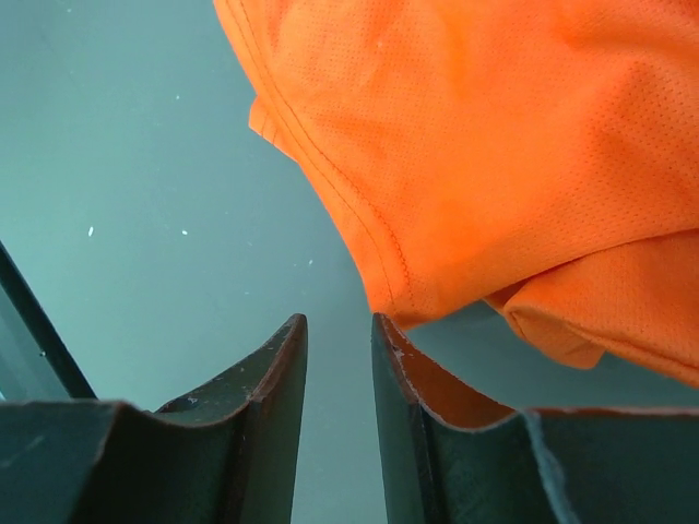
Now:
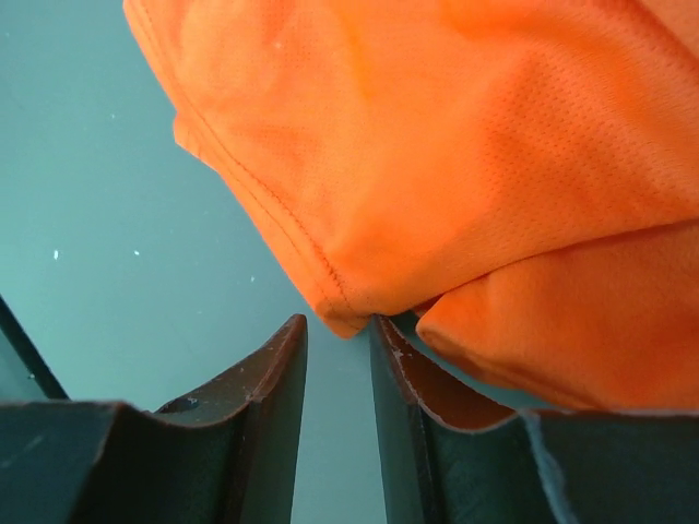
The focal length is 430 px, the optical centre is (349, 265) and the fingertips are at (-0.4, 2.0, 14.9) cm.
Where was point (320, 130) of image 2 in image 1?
[409, 126]
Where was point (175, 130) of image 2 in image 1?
[251, 115]
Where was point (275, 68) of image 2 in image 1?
[374, 65]
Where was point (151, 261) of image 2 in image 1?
[198, 242]
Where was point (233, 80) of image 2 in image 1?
[329, 74]
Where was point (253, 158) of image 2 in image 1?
[337, 149]
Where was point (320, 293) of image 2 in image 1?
[384, 278]
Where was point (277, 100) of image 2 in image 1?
[371, 96]
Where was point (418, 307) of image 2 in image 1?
[501, 291]
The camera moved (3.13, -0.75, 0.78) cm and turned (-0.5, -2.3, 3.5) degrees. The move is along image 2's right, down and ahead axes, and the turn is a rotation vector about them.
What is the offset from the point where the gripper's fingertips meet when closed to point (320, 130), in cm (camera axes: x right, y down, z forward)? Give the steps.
Match in image 1: (409, 126)
Lens distortion: small
Corrected for the turn = (409, 126) rotated by (0.5, 2.3, -3.5) degrees = (418, 117)
Disparity in x = 418 - 320 = 98 px
Pixels from centre = 418 - 349 = 69 px
Depth = (focal length * move right - pixels from centre * move ahead) / disparity = (430 * 3.13 - 69 * 0.78) / 98 = (1345.9 - 53.82) / 98 = 1292.08 / 98 = 13.2 cm
Right of the camera = (x - centre x) * depth / focal length = (320 - 349) * 13.2 / 430 = -0.9 cm
Down from the camera = (y - centre y) * depth / focal length = (130 - 265) * 13.2 / 430 = -4.1 cm
From the fingertips = (right, down, depth) - fingertips = (-0.9, -4.1, 13.2) - (-0.4, 2.0, 14.9) = (-0.5, -6.1, -1.7) cm
If I closed now, would that point be between the fingertips? no
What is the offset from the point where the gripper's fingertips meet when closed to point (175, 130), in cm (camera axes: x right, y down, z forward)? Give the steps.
Match in image 1: (251, 115)
Lens distortion: small
Corrected for the turn = (251, 115) rotated by (0.5, 2.3, -3.5) degrees = (260, 118)
Disparity in x = 260 - 175 = 85 px
Pixels from centre = 260 - 349 = -89 px
Depth = (focal length * move right - pixels from centre * move ahead) / disparity = (430 * 3.13 - (-89) * 0.78) / 85 = (1345.9 - (-69.42)) / 85 = 1415.32 / 85 = 16.7 cm
Right of the camera = (x - centre x) * depth / focal length = (175 - 349) * 16.7 / 430 = -6.8 cm
Down from the camera = (y - centre y) * depth / focal length = (130 - 265) * 16.7 / 430 = -5.2 cm
From the fingertips = (right, down, depth) - fingertips = (-6.8, -5.2, 16.7) - (-0.4, 2.0, 14.9) = (-6.4, -7.2, 1.8) cm
If I closed now, would that point be between the fingertips? no
